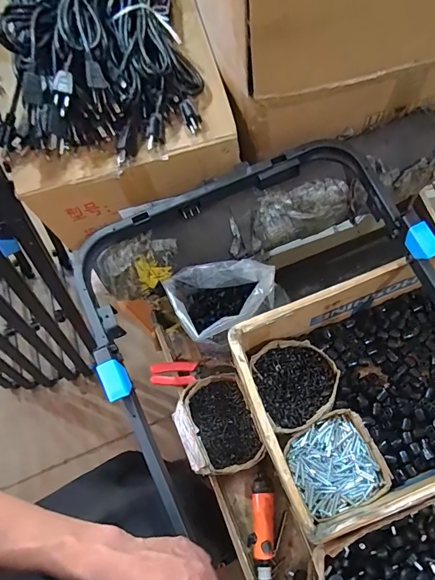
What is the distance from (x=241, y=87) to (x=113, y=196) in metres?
0.255

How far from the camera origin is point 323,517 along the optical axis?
565mm

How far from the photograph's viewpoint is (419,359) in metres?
0.703

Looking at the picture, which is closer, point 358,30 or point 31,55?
point 358,30

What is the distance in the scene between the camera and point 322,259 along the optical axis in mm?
906

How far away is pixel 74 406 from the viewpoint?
1478 mm

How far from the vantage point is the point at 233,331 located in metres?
0.614

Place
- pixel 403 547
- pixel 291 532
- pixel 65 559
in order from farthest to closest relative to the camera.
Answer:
pixel 291 532, pixel 403 547, pixel 65 559

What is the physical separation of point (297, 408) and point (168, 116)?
0.506 meters

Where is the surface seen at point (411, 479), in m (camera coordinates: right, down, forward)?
(0.338, 0.329, 0.594)

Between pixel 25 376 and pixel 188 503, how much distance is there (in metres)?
0.762

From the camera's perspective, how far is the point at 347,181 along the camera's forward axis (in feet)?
2.253

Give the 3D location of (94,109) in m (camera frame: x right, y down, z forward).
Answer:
(-0.162, -0.236, 0.659)

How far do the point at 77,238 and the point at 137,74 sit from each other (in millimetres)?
272

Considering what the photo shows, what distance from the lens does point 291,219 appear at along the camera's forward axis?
2.300 feet

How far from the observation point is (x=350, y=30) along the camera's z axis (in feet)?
1.904

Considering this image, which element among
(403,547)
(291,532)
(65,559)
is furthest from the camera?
(291,532)

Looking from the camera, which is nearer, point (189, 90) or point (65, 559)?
point (65, 559)

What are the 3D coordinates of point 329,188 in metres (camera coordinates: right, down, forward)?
(0.192, -0.154, 0.679)

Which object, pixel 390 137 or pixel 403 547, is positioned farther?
pixel 390 137

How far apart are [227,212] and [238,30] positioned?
229mm

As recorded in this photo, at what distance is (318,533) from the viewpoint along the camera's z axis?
48.1 centimetres

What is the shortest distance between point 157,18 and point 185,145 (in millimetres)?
205
